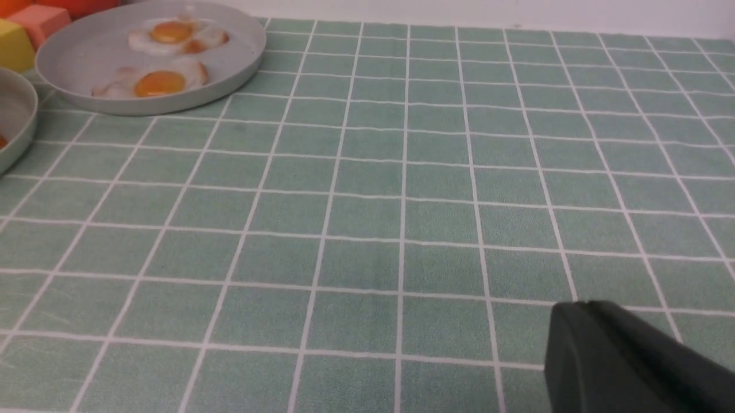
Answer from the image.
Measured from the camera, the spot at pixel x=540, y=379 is 254 mm away.
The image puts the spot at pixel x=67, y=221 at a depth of 325 mm.
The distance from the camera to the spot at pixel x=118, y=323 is 271 mm.
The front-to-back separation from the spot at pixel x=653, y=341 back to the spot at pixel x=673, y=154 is 298 mm.
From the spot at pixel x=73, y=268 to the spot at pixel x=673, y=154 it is 412 mm.
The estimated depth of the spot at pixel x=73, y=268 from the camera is 298 mm.
